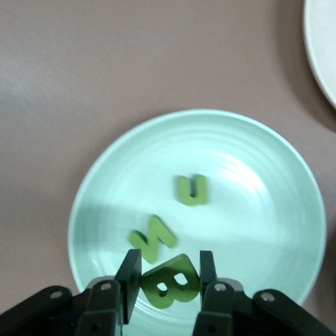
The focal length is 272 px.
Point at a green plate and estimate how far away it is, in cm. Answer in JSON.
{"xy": [255, 168], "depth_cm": 22.3}
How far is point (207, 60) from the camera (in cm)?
21.7
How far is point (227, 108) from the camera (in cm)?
22.4
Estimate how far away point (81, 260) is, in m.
0.200
